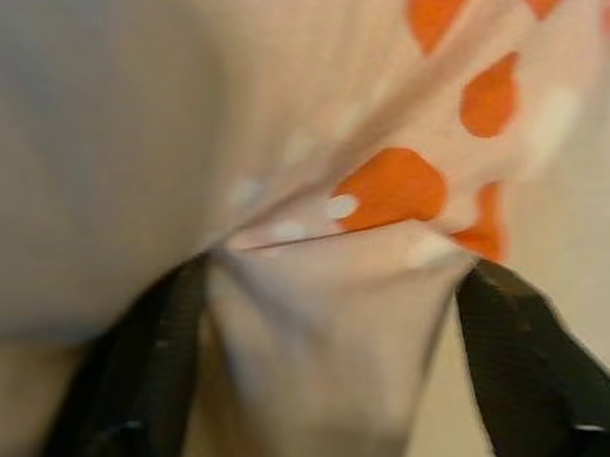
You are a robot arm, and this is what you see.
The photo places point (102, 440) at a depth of 6.3 cm.
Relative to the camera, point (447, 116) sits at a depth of 9.6 cm.
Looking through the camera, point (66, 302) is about 7.6 cm away.
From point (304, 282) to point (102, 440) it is 4.1 cm.
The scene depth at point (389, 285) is 9.4 cm.
